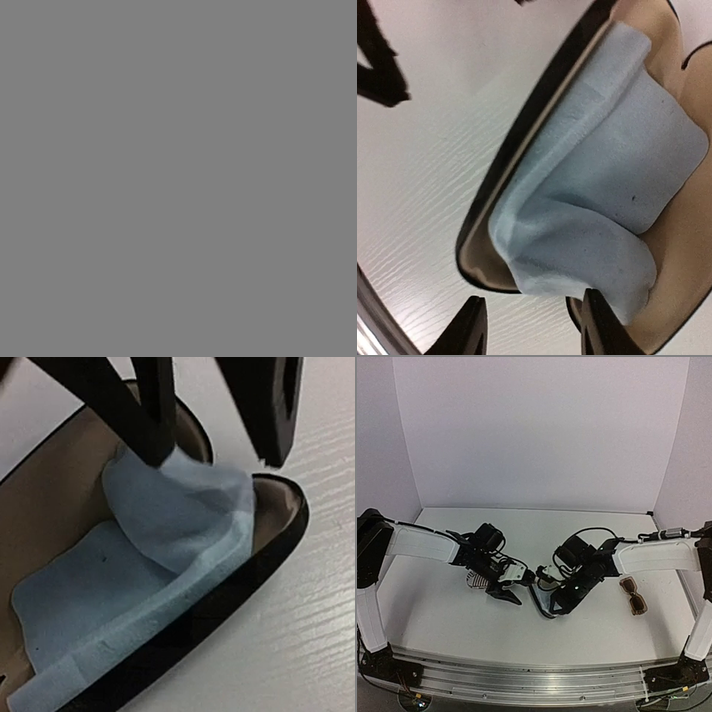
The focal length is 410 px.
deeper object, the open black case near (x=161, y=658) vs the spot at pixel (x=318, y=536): spot at pixel (x=318, y=536)
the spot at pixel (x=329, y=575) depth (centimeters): 15.8
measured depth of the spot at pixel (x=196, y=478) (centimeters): 14.5
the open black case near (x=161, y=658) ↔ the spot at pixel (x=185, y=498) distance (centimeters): 5.7
